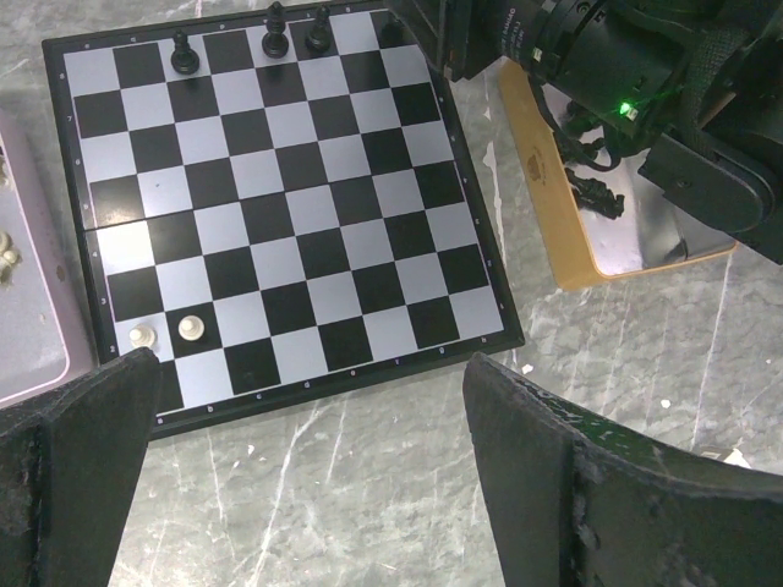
fingertips to the black pawn @ (182,58), forward component along the tool axis only? A rough figure will do. Tell me briefly. Answer: Around 28 cm to go.
State the distance between the gripper fingertips and the board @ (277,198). A rough figure will do. Tell me briefly. Answer: Looks like 23 cm.
how much left or right till im lined up with the black pawn @ (182,58)
A rough figure will do. Tell me briefly. Answer: About 10 cm to the left, I think.
